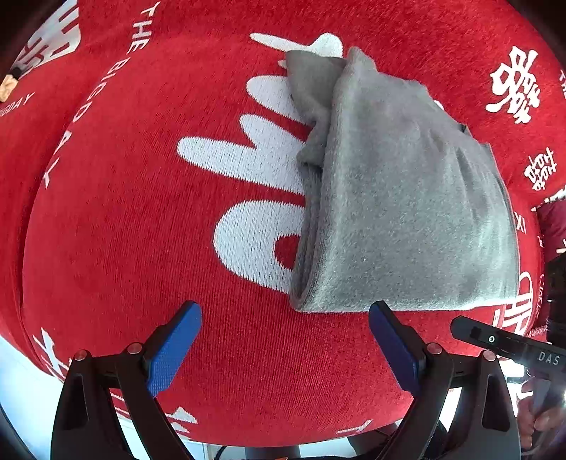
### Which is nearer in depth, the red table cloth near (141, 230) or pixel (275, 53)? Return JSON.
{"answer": "red table cloth near (141, 230)"}

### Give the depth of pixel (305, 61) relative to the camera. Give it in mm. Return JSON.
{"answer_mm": 170}

